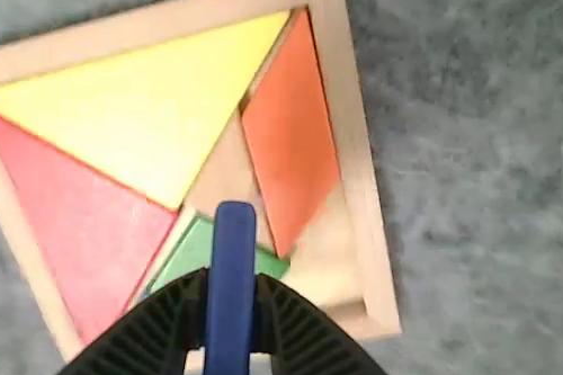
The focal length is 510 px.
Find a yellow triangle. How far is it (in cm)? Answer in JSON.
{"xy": [143, 114], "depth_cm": 15.7}
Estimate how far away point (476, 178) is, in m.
0.169
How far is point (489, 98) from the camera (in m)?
0.159
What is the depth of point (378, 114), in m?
0.164
